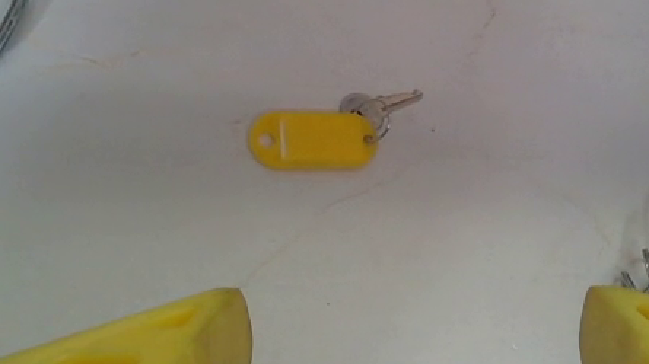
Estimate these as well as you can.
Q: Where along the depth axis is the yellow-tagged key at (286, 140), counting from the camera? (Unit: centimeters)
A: About 20.8 centimeters from the camera.
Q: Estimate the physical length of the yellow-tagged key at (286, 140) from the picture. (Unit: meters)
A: It's 0.049 meters long.
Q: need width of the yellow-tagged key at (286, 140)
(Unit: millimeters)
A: roughly 22 millimeters
